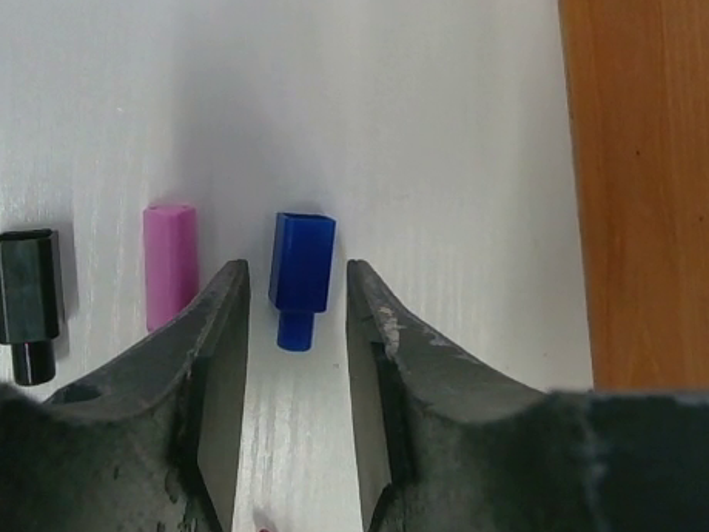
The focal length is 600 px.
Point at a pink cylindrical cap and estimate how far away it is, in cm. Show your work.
Location: (167, 224)
Endpoints: (146, 268), (198, 266)
Size in the image = sqrt((198 - 146)**2 + (268 - 266)**2) = 52 px
Actual size ~ 1.2 cm
Depth = focal length * actual size / size in the image = 600 * 1.2 / 52 = 13.8 cm
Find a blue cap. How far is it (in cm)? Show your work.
Location: (304, 236)
Endpoints: (293, 351), (306, 214)
Size in the image = sqrt((306 - 293)**2 + (351 - 214)**2) = 138 px
Actual size ~ 3.4 cm
Depth = focal length * actual size / size in the image = 600 * 3.4 / 138 = 14.8 cm
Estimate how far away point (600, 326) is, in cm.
17.5
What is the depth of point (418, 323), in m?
0.102
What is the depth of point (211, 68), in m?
0.144
